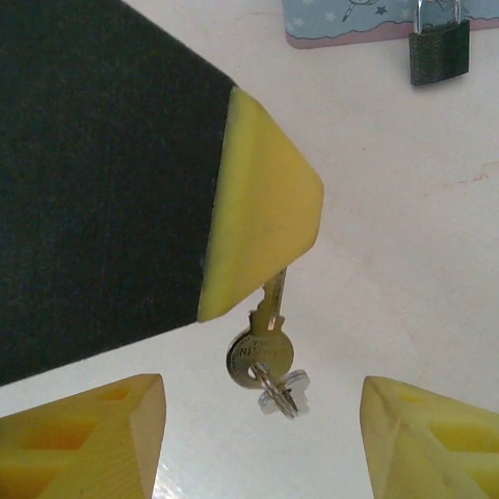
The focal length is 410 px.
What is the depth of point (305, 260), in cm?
22.8
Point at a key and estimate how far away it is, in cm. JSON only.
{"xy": [262, 347], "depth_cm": 9.5}
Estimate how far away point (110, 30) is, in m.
0.048
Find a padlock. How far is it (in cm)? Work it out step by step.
Location: (439, 50)
Edge pixels: (409, 43), (469, 43)
Size in pixels = 469 - 409 = 60 px
True size ≈ 3.4 cm
Depth = focal length × true size / size in pixels = 410 × 3.4 / 60 = 23.2 cm
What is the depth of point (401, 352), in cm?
20.7
